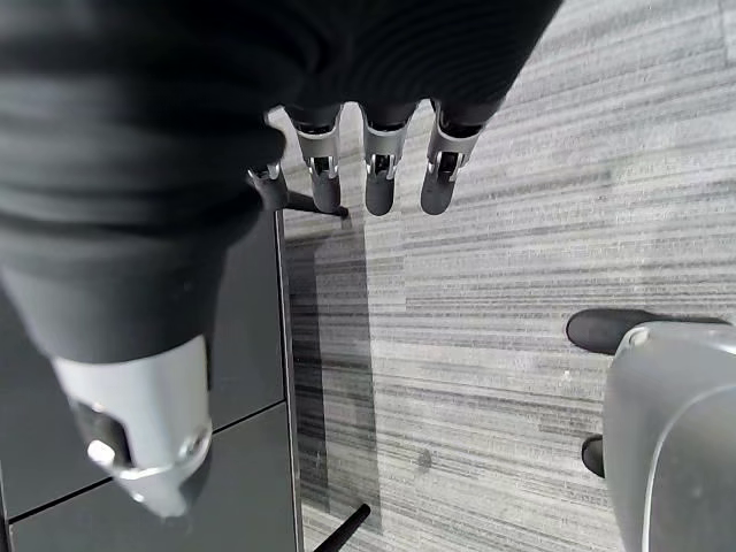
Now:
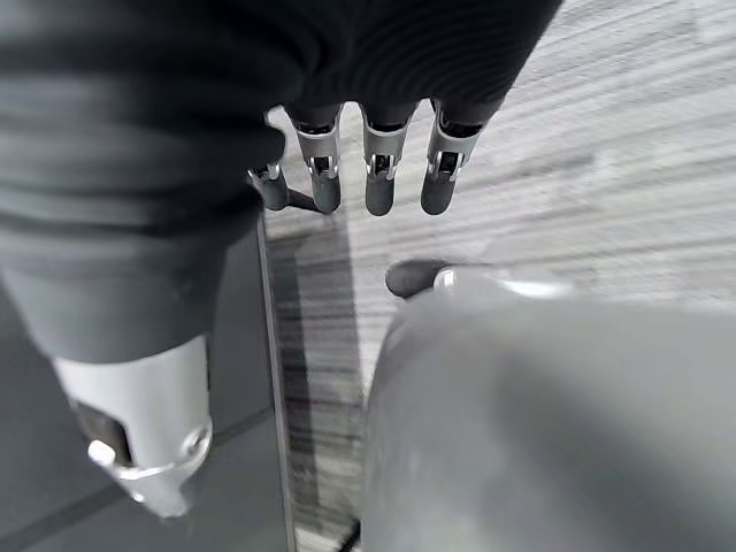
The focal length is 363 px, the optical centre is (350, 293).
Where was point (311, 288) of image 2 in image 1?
[327, 286]
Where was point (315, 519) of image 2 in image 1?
[323, 498]
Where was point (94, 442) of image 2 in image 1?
on the gripper
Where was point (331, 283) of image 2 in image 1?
[347, 283]
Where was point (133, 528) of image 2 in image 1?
hidden
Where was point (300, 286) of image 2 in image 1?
[318, 285]
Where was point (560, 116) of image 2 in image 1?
[579, 130]
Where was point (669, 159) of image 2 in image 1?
[687, 178]
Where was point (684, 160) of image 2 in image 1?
[703, 180]
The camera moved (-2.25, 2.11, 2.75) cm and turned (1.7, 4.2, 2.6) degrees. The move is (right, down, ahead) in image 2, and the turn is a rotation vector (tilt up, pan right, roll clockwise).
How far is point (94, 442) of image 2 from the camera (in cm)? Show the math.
Same point in image 1: it moves with the camera, so can't triangulate
Estimated depth ~ 6.9 cm
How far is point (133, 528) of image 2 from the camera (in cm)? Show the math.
Same point in image 1: hidden, so can't triangulate
Estimated depth ~ 33.6 cm
